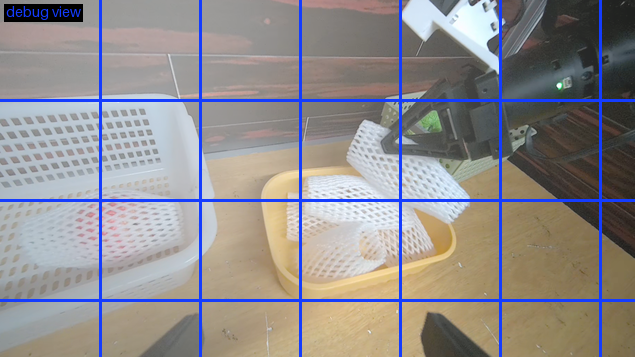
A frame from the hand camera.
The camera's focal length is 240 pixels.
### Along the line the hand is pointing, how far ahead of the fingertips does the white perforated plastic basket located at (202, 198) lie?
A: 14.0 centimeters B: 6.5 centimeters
A

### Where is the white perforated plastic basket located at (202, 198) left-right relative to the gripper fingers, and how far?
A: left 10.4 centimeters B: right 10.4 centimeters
A

